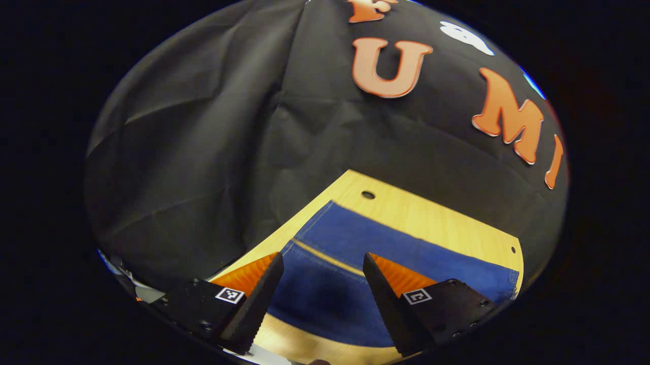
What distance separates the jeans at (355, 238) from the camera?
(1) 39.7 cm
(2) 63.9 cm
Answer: (1)
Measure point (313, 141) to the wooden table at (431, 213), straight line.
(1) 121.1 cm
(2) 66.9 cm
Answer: (2)
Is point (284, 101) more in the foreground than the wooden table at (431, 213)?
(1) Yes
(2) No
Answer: (2)
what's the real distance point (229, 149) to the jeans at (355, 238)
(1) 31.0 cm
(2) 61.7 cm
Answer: (2)
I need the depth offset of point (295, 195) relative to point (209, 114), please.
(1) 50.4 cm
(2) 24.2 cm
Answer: (1)
